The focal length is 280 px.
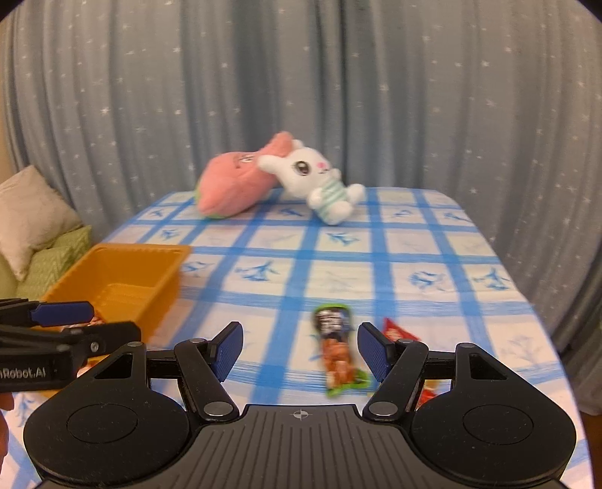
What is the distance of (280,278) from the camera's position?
0.402 meters

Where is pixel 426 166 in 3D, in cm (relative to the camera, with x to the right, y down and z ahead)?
(35.6, -26.3, 70.4)

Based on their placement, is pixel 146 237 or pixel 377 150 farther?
pixel 377 150

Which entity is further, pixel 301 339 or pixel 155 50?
pixel 155 50

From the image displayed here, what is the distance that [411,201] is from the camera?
0.617 metres

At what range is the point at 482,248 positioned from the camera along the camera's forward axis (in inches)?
16.69

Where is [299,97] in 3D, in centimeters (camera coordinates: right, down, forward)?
(-0.1, -39.2, 59.9)

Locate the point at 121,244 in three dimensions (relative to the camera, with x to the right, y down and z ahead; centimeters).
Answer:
(-29.5, -2.6, 39.7)

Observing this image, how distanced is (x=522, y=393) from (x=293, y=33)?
2.391ft

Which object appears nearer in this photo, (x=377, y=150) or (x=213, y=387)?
(x=213, y=387)

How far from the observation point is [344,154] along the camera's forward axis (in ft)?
2.339

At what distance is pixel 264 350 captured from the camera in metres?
0.298

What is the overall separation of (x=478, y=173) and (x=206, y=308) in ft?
2.522

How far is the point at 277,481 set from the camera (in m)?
0.037

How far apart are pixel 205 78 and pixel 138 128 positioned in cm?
29.4

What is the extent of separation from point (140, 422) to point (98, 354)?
106 millimetres

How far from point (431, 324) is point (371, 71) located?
1.947 feet

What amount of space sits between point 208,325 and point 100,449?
311 mm

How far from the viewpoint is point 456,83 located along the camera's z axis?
0.548 meters

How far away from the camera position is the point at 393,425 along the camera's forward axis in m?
0.052

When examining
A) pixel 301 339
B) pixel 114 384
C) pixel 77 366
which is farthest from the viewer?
pixel 301 339

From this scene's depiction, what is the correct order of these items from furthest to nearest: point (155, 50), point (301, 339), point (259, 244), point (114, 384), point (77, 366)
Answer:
point (155, 50), point (259, 244), point (301, 339), point (77, 366), point (114, 384)

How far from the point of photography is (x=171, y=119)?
707 mm
